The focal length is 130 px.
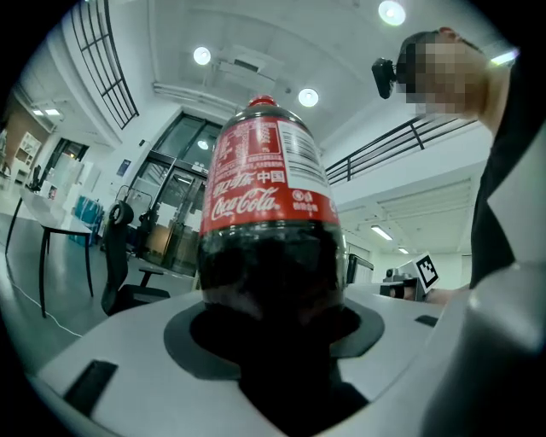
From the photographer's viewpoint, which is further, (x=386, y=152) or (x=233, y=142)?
(x=386, y=152)

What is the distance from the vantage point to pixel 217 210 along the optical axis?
0.067 m

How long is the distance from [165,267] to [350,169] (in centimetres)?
484.8

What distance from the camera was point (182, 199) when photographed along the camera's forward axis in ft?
9.382

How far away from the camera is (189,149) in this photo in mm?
3028

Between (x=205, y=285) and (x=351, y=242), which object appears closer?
(x=205, y=285)

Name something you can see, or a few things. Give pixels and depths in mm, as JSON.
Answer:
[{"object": "cola bottle", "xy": [272, 213], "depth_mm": 62}]

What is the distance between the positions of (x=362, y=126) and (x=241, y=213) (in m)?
4.149

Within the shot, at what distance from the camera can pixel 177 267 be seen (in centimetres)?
259.8

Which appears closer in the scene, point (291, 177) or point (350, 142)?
point (291, 177)

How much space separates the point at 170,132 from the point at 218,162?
480.2 centimetres

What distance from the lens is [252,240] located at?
5.8 cm

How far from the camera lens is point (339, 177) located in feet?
9.099

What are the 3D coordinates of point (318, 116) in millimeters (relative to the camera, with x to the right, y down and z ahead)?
(1306, -3069, 3109)

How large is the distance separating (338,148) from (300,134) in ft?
13.756

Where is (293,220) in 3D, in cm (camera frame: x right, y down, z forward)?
(0.9, 0.0, 6.1)

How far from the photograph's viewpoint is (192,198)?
9.691 feet

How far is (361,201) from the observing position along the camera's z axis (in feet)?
6.619
